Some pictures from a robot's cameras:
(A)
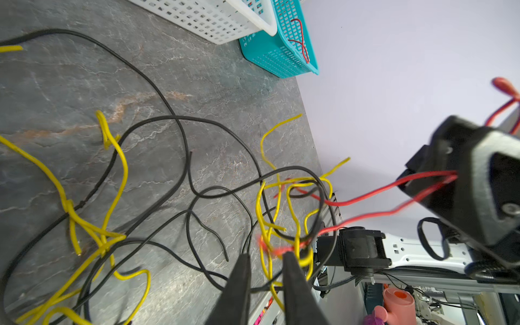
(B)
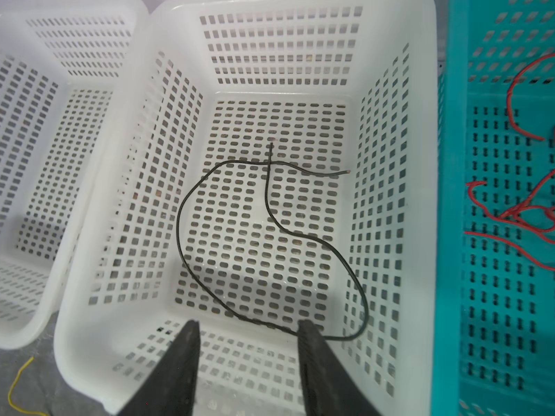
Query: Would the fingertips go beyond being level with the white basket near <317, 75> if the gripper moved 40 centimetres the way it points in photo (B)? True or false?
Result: true
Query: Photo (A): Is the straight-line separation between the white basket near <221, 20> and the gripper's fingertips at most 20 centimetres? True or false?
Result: false
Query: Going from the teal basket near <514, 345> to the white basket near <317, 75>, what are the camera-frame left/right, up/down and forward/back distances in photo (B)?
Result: 15.2 centimetres left, 25.7 centimetres up, 7.0 centimetres forward
